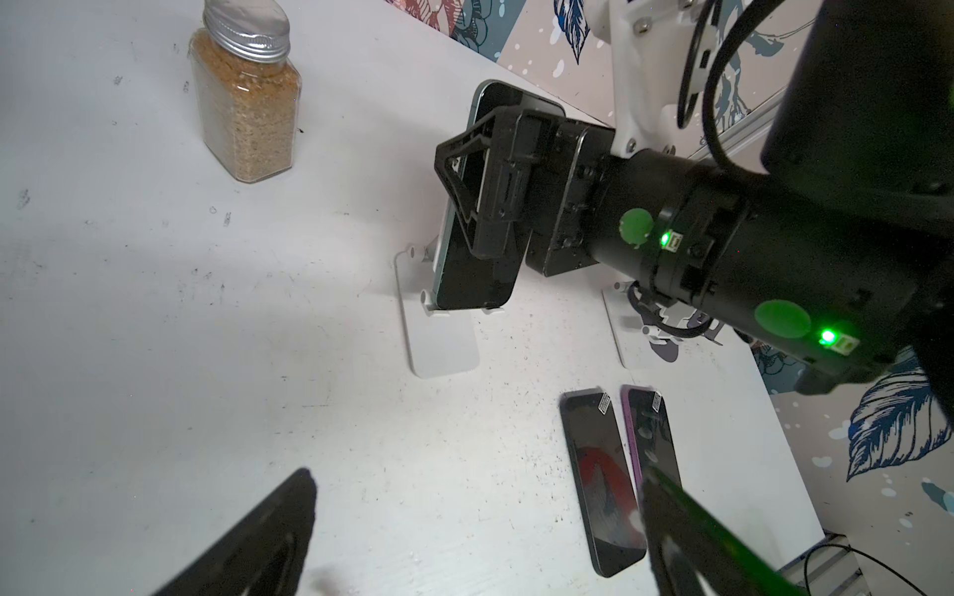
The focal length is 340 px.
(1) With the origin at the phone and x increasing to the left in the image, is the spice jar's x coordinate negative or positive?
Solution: positive
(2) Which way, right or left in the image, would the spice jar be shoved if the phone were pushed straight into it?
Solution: left
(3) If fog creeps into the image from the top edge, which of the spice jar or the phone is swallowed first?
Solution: the spice jar
